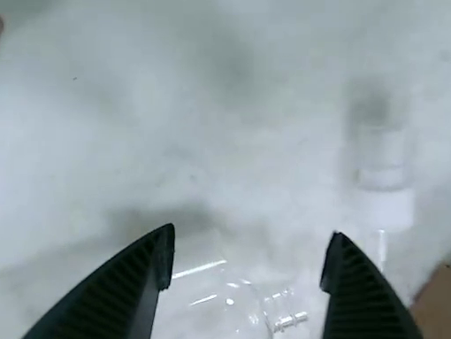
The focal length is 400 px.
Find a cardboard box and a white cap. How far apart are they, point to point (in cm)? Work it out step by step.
Cardboard box: at (446, 308), depth: about 19.0 cm
White cap: at (388, 211), depth: about 17.2 cm
Offset across the image: about 5.9 cm
Depth offset = 19.0 - 17.2 = 1.8 cm
Distance = sqrt(offset across the image^2 + depth offset^2) = sqrt(5.9^2 + 1.8^2) = 6.2 cm
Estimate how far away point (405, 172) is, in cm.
16.7
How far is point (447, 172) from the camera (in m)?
0.170
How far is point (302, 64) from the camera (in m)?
0.151
